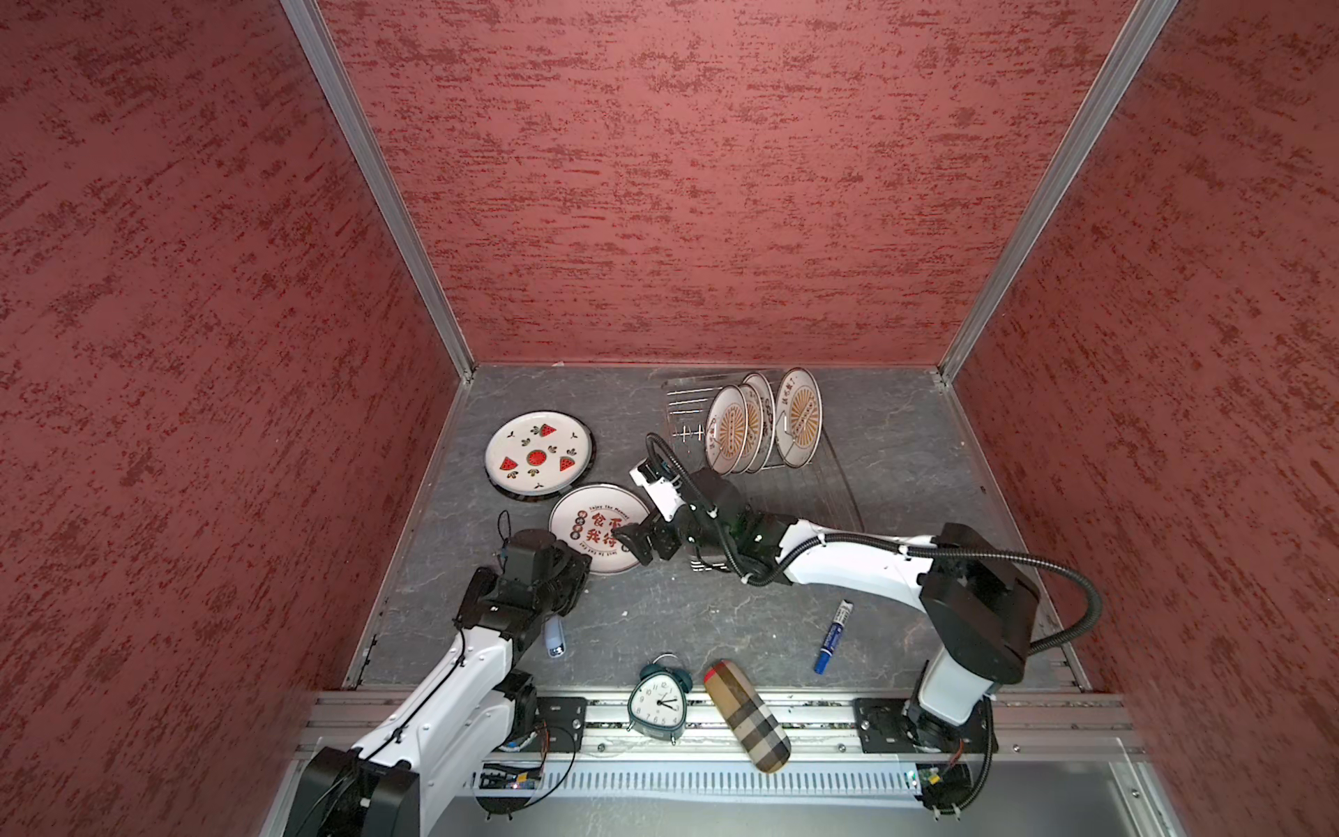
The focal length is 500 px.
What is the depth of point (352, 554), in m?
0.853
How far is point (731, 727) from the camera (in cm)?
72.9
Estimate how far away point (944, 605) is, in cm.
45.1
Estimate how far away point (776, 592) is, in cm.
88.7
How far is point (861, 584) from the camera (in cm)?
55.0
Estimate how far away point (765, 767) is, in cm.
69.8
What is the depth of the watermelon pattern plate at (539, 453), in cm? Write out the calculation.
Real size ≈ 22.1 cm
Opposite edges: (485, 453), (593, 453)
Size in pixels = 593 − 485 = 108 px
Distance from the camera = focal length × real size / size in pixels = 500 × 22.1 / 108 = 102.3 cm
